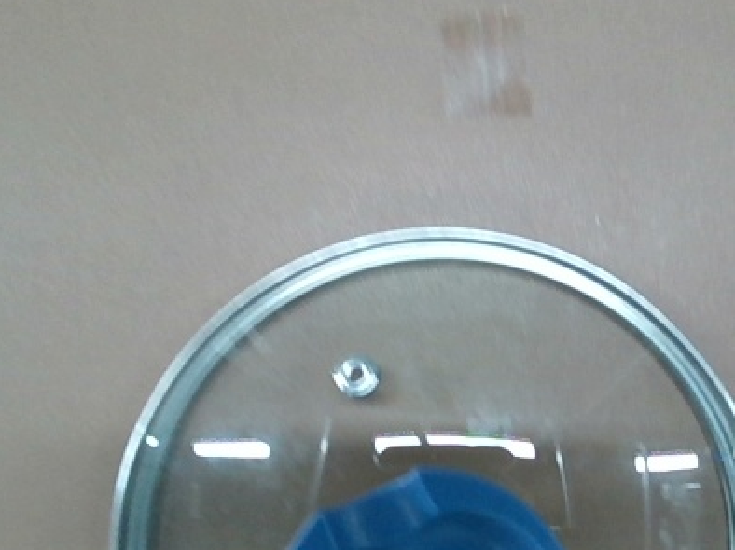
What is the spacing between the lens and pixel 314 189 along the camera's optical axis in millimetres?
202

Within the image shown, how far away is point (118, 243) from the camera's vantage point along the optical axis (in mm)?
207

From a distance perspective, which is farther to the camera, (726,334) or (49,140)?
(49,140)

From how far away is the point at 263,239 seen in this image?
20.2 cm

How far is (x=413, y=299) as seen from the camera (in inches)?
7.67

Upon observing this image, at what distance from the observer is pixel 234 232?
203mm

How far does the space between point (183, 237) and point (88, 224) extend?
0.088 ft

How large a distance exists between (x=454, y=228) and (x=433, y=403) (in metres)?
0.05

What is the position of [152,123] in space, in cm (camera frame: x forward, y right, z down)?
(21.0, -5.9, -4.1)

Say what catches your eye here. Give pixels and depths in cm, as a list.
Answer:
- lid [437, 353]: 19.2 cm

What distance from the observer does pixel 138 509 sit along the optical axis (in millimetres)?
197

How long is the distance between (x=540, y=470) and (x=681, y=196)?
0.272 feet

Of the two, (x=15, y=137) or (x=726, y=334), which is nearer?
(x=726, y=334)

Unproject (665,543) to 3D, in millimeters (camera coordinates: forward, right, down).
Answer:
(179, 78, 71)

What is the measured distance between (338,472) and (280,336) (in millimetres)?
40

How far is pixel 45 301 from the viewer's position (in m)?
0.21

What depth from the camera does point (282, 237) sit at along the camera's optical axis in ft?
0.66

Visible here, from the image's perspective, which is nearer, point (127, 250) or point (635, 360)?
point (635, 360)
